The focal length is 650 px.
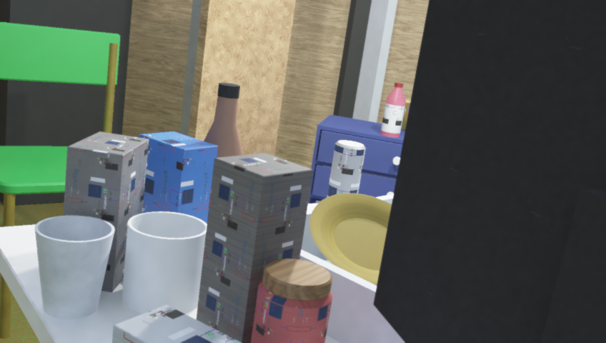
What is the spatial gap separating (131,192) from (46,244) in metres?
0.135

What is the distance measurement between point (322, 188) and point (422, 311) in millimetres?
1788

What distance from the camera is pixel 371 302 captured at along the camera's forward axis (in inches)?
26.87

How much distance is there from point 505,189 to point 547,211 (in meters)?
0.044

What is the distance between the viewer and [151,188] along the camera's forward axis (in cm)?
88.8

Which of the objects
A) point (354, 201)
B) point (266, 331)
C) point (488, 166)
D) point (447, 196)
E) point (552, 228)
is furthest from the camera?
point (354, 201)

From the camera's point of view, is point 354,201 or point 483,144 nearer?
point 483,144

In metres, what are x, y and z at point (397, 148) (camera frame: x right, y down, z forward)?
(0.323, -0.077, 2.229)

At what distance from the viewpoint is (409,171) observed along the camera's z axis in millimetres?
558

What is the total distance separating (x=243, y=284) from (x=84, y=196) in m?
0.231

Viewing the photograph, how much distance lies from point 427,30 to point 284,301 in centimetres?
26.3

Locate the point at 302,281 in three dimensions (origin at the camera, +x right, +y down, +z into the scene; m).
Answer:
(0.000, 0.098, 0.582)

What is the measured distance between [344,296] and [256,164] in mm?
186

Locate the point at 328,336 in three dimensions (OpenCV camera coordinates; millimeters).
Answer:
(28, 184, 728)

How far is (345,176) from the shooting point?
111.9 centimetres

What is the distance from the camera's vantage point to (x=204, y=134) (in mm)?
2591

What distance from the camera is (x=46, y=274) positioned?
0.668 metres

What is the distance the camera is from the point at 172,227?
0.782 metres

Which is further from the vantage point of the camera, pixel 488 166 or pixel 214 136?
pixel 214 136

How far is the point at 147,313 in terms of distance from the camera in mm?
571

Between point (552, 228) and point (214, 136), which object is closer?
point (552, 228)

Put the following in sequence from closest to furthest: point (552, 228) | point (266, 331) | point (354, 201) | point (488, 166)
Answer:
point (552, 228)
point (488, 166)
point (266, 331)
point (354, 201)

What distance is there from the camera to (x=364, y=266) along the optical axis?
794mm
